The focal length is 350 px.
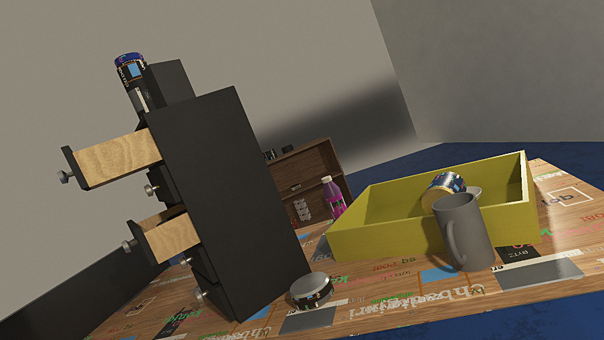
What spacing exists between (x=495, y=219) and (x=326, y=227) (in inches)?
21.11

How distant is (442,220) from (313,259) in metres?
0.38

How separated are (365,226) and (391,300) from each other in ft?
0.60

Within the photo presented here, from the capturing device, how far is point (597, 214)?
588 mm

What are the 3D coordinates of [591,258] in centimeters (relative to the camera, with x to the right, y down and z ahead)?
(41.1, 12.5, 49.5)

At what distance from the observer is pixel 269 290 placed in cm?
73.6

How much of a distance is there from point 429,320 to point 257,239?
1.175ft

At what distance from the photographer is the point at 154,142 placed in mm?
655

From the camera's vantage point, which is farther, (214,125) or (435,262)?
(214,125)

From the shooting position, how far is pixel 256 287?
0.72m

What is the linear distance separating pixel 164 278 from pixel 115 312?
17.4 cm

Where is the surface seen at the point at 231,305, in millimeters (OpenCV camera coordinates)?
(-140, 269, 693)

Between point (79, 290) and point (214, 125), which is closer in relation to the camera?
point (214, 125)

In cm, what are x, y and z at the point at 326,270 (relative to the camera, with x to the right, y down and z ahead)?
(5.5, 22.4, 78.1)

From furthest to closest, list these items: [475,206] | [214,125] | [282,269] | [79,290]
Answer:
[79,290] → [282,269] → [214,125] → [475,206]

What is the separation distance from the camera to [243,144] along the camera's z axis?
2.386 feet

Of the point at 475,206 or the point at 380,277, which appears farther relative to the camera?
the point at 380,277

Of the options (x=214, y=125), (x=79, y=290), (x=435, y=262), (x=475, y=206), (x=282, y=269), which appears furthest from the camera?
(x=79, y=290)

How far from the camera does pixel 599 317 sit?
131.2 centimetres

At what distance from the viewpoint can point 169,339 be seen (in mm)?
753

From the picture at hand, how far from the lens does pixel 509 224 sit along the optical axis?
589 mm

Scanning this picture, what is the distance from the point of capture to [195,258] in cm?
75.4

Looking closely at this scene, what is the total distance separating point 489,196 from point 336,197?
0.40m
